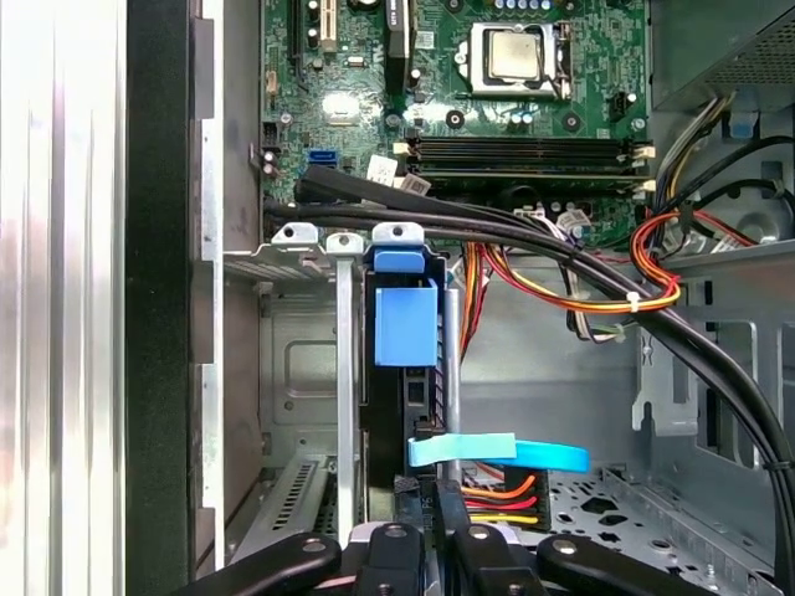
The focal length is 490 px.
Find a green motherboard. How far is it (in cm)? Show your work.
Pixel: (327, 102)
Edges: (261, 101), (645, 101)
Span in the image = 645 − 261 = 384 px
True span ≈ 24.6 cm
Depth = focal length × true span ÷ span in the image = 490 × 24.6 ÷ 384 = 31.4 cm
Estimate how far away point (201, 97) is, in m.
0.151
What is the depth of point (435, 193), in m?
0.295
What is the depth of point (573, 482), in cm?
31.4
